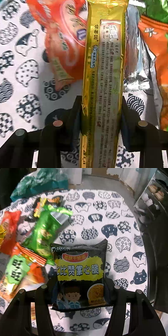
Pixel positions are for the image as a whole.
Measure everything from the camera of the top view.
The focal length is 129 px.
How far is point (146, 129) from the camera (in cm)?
6.9
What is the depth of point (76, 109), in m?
0.093
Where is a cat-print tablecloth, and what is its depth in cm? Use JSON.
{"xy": [1, 58], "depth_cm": 16.9}
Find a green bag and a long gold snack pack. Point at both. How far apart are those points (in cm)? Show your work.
Green bag: at (160, 0), depth ≈ 15.3 cm
Long gold snack pack: at (104, 71), depth ≈ 9.2 cm
Difference across the image ≈ 13.1 cm
Depth difference = 15.3 - 9.2 = 6.1 cm
Distance = √(difference across the image² + depth difference²) = √(13.1² + 6.1²) = 14.5 cm
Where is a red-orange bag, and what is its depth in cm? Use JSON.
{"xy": [60, 33], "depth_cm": 14.4}
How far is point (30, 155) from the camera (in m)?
0.055
